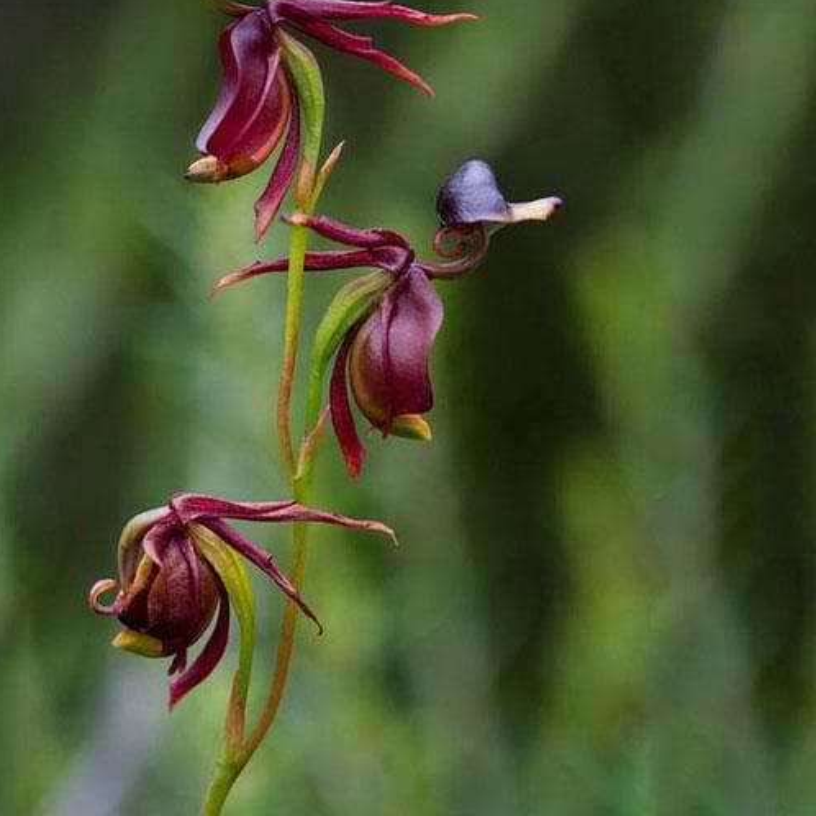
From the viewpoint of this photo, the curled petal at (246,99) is 138 millimeters away.
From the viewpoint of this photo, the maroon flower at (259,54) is 138 millimeters away.
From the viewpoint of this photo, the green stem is 138 millimeters away.
